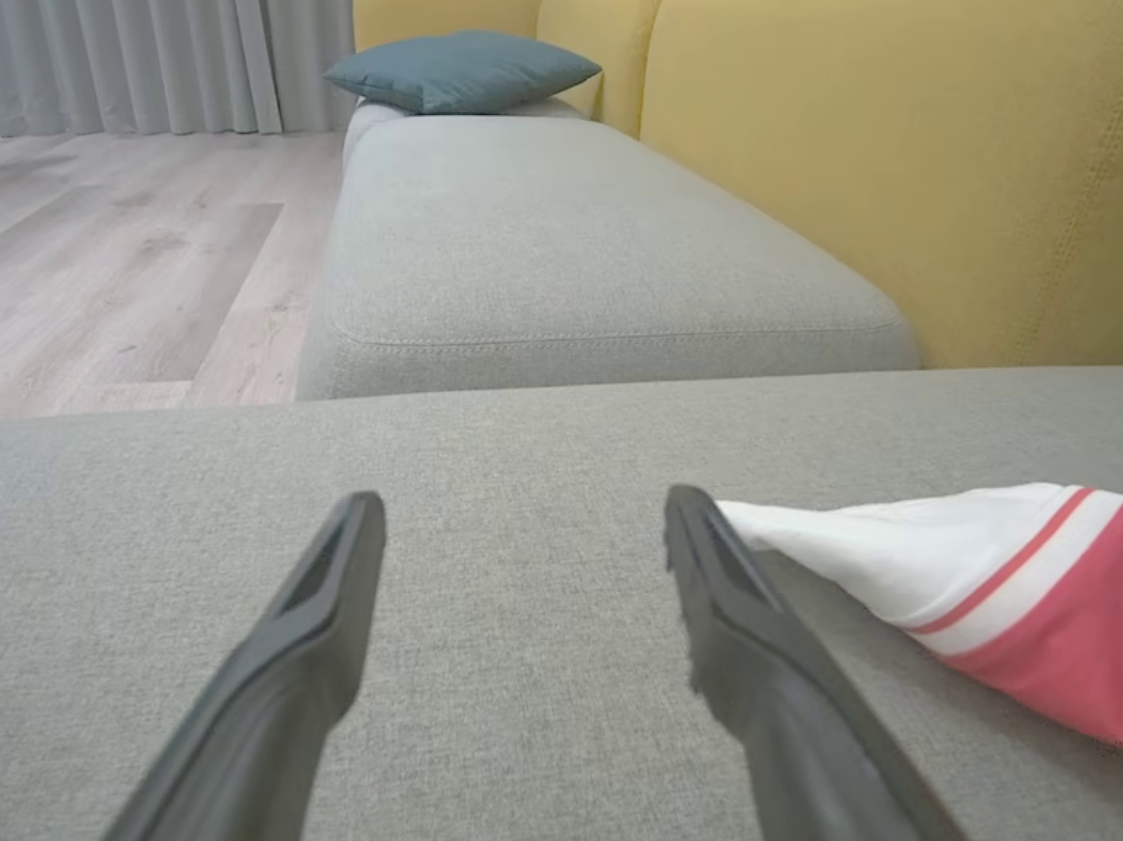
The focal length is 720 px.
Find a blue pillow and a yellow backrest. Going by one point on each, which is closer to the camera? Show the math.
Blue pillow: pixel (458, 73), depth ~ 151.6 cm
Yellow backrest: pixel (1049, 102), depth ~ 54.9 cm
Compare the depths: 54.9 < 151.6
Answer: yellow backrest
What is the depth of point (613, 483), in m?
0.325
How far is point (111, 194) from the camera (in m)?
2.280
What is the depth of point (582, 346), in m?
0.587
